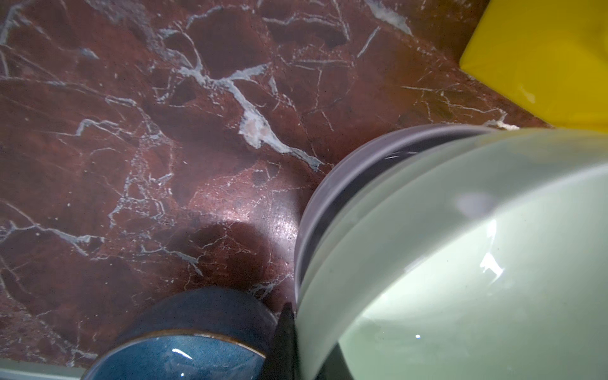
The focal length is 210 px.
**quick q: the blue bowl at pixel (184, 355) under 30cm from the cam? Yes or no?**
yes

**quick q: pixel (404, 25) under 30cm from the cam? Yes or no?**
yes

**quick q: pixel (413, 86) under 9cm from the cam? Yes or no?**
no

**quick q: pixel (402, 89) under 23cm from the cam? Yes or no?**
yes

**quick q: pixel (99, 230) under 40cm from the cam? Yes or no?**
yes

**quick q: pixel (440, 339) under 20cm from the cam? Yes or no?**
yes

